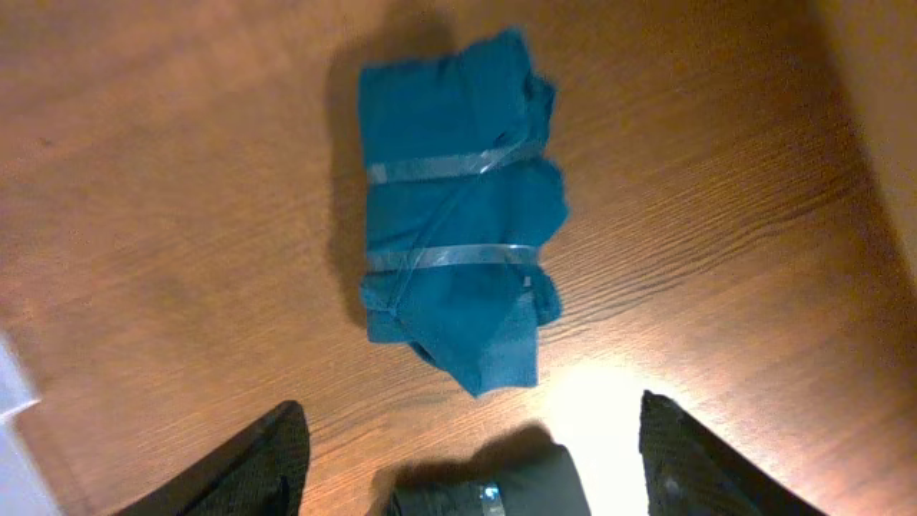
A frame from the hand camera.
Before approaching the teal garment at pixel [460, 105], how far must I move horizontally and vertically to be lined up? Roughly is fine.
right 0 centimeters, up 4 centimeters
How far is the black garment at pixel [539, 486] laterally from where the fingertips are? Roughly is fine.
right 6 centimeters
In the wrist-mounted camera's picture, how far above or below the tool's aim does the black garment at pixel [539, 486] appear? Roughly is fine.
down 23 centimeters
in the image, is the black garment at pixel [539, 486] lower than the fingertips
yes
